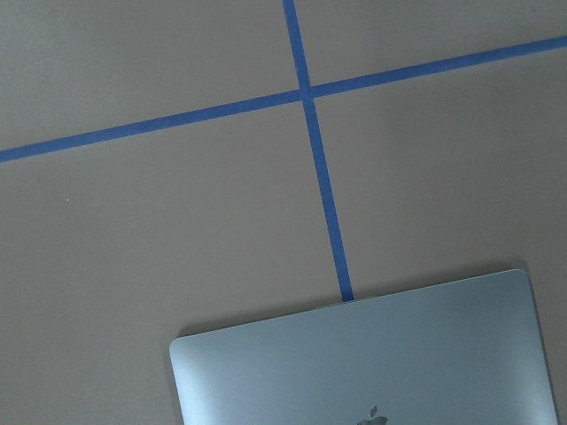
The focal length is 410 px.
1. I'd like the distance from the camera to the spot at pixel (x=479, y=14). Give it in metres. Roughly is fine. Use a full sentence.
The z-distance from the camera to the spot at pixel (x=479, y=14) is 0.35 metres.
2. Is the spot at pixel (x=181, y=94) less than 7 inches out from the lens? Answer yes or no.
no
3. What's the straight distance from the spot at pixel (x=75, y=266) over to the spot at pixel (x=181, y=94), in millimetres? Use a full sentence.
The direct distance between the spot at pixel (x=75, y=266) and the spot at pixel (x=181, y=94) works out to 175 millimetres.
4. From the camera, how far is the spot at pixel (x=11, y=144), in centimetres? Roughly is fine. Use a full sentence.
The distance between the lens and the spot at pixel (x=11, y=144) is 36 centimetres.
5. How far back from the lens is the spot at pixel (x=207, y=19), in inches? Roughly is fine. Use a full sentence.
Relative to the camera, the spot at pixel (x=207, y=19) sits at a depth of 14 inches.
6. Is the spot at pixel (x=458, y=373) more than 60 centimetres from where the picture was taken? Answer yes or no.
no
